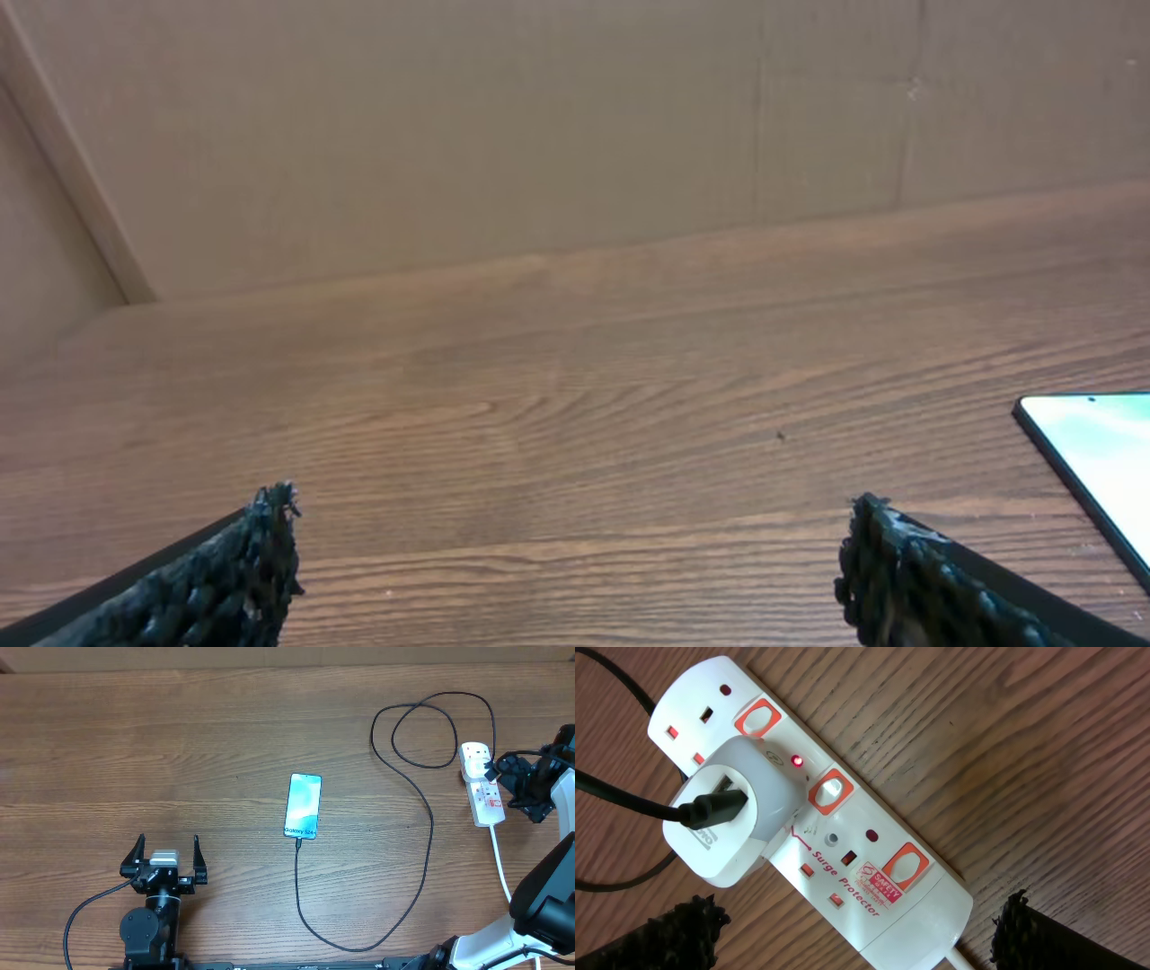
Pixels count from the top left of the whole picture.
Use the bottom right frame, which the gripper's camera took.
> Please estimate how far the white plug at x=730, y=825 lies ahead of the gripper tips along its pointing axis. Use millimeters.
38 mm from the fingertips.
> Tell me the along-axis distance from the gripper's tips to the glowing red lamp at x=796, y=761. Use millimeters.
75 mm ahead.
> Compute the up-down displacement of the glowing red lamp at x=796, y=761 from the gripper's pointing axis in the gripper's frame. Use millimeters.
Roughly 30 mm up.
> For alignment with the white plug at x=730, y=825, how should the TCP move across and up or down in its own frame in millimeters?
Needs 56 mm left and 12 mm up to point at the white plug at x=730, y=825.
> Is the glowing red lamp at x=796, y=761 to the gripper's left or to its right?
The answer is left.
